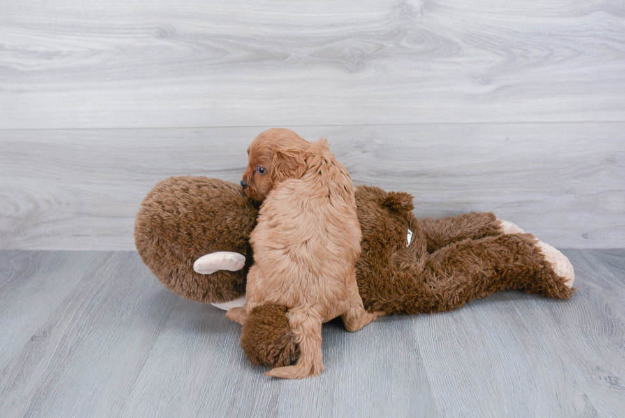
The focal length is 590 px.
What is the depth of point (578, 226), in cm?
80.8
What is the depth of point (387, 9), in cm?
70.7
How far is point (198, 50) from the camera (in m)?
0.728
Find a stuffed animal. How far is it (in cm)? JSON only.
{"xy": [383, 269], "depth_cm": 66.8}
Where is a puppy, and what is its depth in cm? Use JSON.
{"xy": [303, 242], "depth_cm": 59.0}
